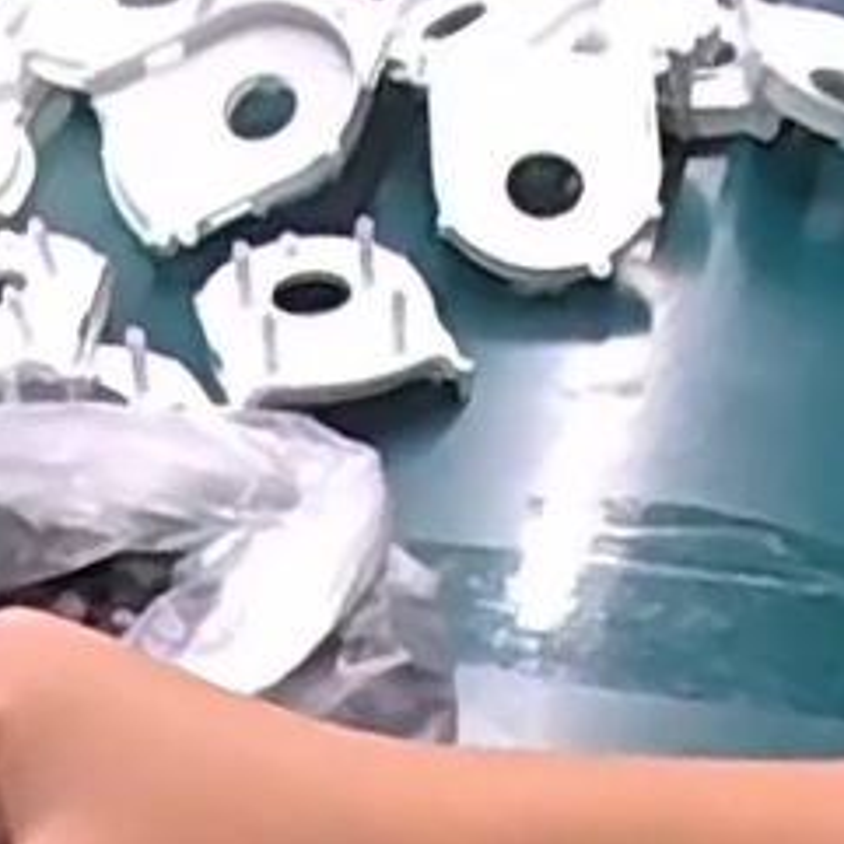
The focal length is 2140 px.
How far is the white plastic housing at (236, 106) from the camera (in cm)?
65.2
